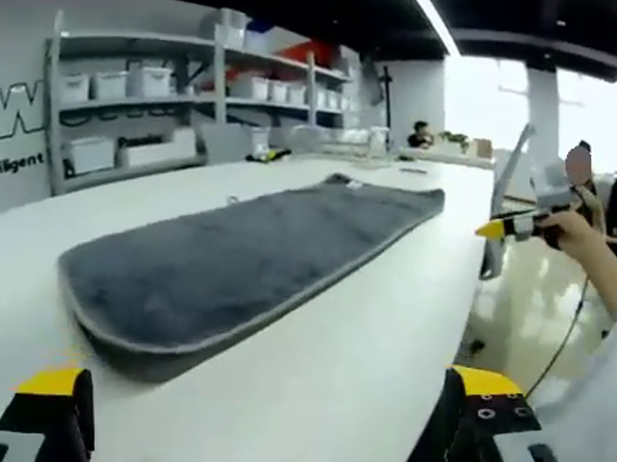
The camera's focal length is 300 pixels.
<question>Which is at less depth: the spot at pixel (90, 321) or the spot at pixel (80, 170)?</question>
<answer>The spot at pixel (90, 321) is nearer.</answer>
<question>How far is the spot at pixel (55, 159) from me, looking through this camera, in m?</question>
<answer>I'd estimate 1.47 m.</answer>
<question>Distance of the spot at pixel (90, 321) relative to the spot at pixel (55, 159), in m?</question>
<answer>Roughly 2.07 m in a straight line.</answer>
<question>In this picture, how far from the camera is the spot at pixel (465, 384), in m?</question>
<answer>Looks like 0.10 m.</answer>
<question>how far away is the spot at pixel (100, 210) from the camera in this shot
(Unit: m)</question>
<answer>0.57 m from the camera.</answer>
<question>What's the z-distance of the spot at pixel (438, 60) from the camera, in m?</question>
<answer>5.25 m, roughly.</answer>
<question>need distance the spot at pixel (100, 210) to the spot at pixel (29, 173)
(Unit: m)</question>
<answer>Estimated: 2.16 m.</answer>
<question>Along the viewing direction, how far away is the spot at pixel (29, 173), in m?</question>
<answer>Maybe 1.67 m.</answer>
